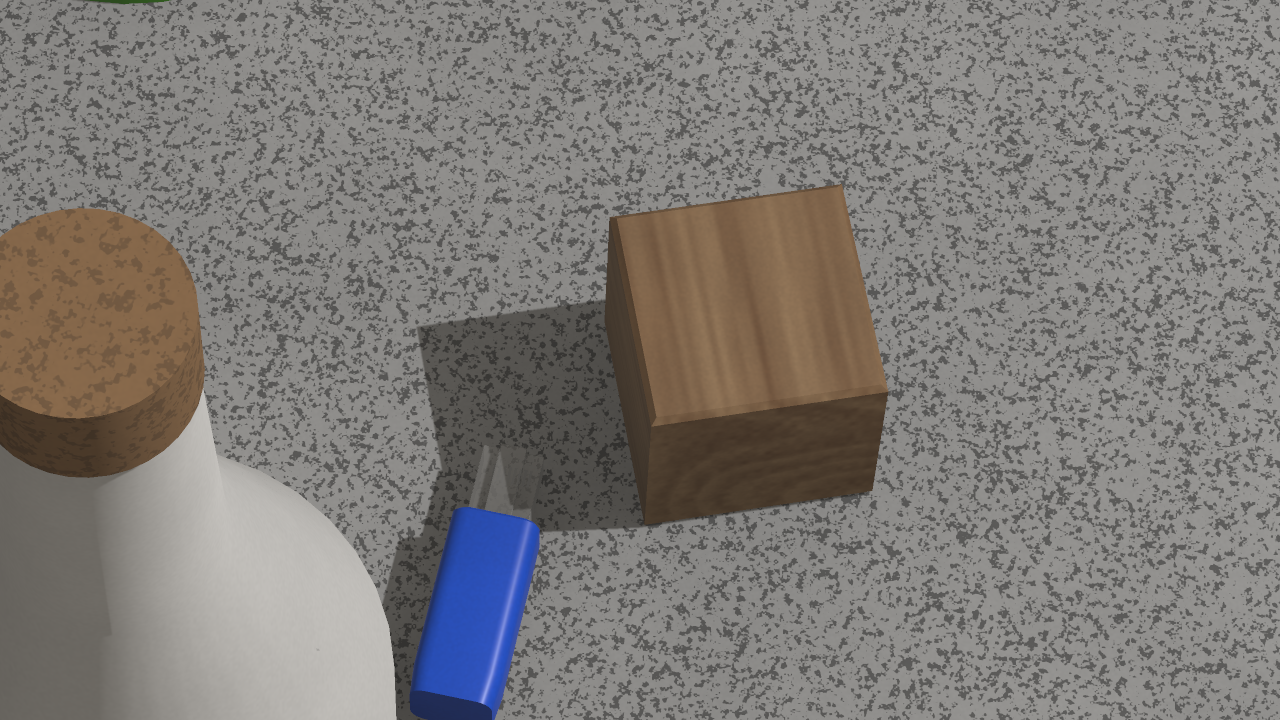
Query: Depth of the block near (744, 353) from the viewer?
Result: 919 mm
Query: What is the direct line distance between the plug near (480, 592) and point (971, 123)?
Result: 147 mm
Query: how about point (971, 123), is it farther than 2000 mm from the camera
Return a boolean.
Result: False
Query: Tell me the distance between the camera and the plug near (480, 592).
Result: 928 mm
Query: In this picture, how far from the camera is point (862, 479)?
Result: 949 mm
